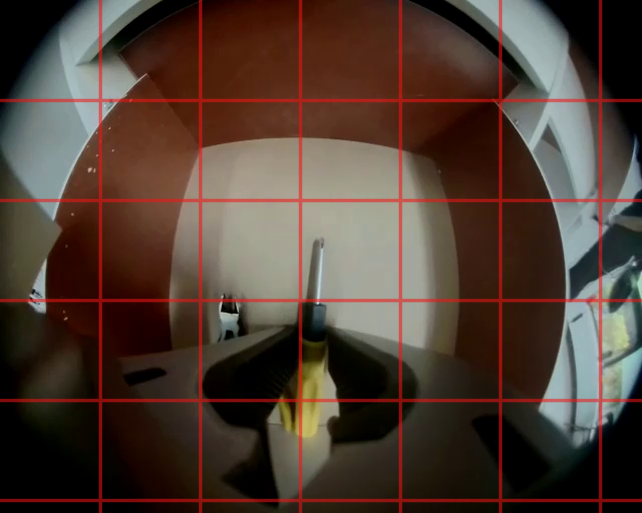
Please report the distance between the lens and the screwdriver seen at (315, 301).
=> Somewhere near 106 mm.
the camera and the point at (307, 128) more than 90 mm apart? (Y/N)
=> Y
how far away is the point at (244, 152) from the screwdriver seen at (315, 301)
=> Estimated: 161 mm.
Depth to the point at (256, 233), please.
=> That's 118 mm.
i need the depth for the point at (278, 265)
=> It's about 115 mm away.
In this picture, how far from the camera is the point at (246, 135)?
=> I'd estimate 126 mm.
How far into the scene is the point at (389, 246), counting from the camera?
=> Depth: 118 mm.
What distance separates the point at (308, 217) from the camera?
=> Looks like 122 mm.
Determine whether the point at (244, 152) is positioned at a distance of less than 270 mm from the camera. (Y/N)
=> Y
